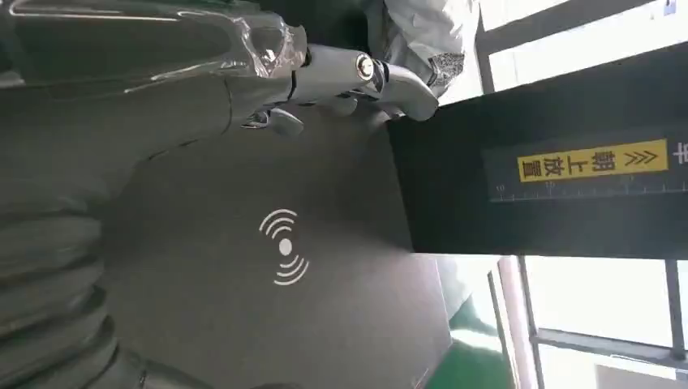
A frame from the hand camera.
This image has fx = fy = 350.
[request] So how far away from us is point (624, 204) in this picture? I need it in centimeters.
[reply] roughly 25.9 cm
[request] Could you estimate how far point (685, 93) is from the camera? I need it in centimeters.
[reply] roughly 22.6 cm
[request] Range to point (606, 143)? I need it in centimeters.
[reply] roughly 25.7 cm
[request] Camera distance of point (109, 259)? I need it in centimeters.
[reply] roughly 16.5 cm
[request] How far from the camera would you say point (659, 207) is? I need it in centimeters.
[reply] roughly 24.7 cm
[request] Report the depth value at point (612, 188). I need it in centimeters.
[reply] roughly 26.1 cm
